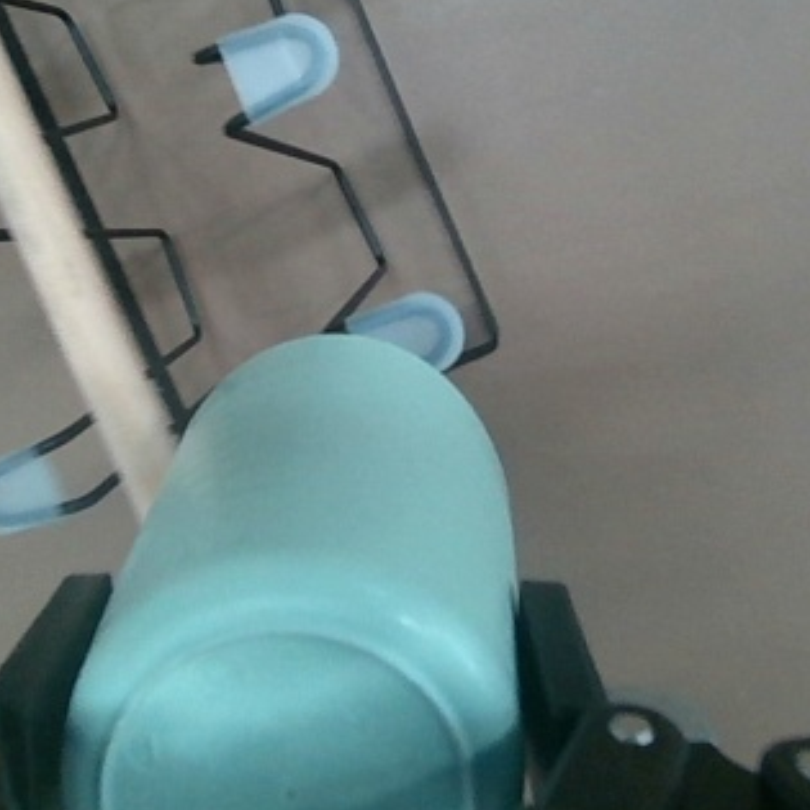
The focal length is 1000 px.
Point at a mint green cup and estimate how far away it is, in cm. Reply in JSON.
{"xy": [297, 690], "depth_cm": 11.6}
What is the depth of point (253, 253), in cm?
38.5
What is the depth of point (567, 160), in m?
0.36
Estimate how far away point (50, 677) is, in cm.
12.6
